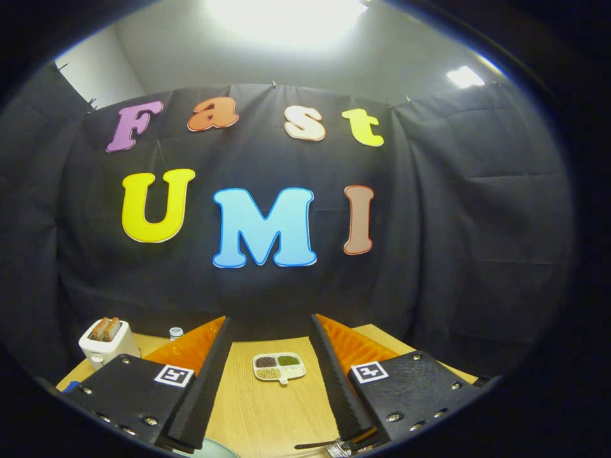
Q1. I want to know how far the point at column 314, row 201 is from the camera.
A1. ~72.1 cm

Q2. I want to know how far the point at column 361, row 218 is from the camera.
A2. ~77.9 cm

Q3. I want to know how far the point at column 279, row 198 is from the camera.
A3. ~67.7 cm

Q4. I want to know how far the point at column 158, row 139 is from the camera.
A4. ~53.8 cm

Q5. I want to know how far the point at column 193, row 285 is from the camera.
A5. ~60.0 cm

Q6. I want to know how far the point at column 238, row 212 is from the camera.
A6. ~63.7 cm

